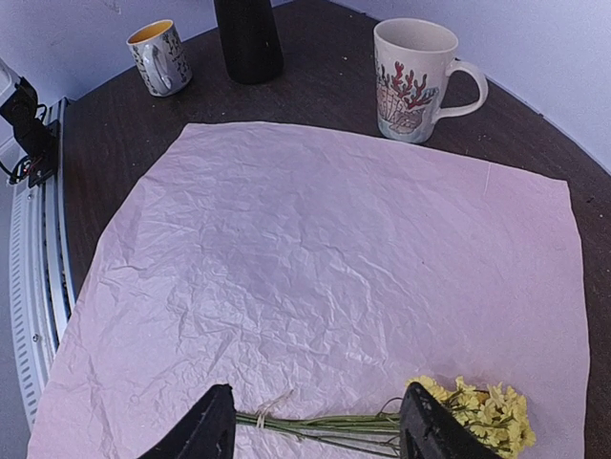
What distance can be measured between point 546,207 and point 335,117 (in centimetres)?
30.3

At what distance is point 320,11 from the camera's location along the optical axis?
25.84 inches

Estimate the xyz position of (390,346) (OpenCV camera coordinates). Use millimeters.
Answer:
(70, 104, 264)

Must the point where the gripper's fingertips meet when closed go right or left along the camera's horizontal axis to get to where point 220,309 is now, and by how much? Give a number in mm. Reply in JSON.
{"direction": "left", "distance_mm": 87}

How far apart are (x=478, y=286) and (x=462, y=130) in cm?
22.8

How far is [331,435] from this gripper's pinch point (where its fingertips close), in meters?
0.174

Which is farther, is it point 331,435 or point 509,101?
point 509,101

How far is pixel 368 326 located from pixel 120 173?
1.292 ft

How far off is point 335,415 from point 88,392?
0.249 m

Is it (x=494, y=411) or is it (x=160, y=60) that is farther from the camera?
(x=160, y=60)

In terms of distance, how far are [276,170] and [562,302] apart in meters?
0.355

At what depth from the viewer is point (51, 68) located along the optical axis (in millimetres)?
529

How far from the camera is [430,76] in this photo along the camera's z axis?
296 mm

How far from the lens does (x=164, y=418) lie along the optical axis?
0.782 ft

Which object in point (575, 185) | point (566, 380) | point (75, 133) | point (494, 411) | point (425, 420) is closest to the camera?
point (425, 420)

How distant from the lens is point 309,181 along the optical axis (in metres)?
0.366

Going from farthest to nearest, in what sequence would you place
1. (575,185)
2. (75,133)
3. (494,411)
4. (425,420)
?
(75,133), (575,185), (494,411), (425,420)

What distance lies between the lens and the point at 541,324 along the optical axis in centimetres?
25.2

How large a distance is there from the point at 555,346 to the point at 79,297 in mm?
505

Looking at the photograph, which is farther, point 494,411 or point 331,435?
point 331,435

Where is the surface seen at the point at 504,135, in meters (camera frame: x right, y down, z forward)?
(0.276, -0.131, 0.391)

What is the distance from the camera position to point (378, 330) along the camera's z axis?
273 mm

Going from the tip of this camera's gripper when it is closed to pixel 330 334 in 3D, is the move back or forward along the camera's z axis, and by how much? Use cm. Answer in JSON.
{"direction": "forward", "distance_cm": 18.3}

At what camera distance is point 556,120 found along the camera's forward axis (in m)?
0.412

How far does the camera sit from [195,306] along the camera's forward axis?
29.4 centimetres

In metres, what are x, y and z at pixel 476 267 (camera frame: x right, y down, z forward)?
(0.167, 0.040, 0.294)

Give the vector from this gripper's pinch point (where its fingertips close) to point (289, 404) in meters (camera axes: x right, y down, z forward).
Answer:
(-0.019, 0.094, 0.152)
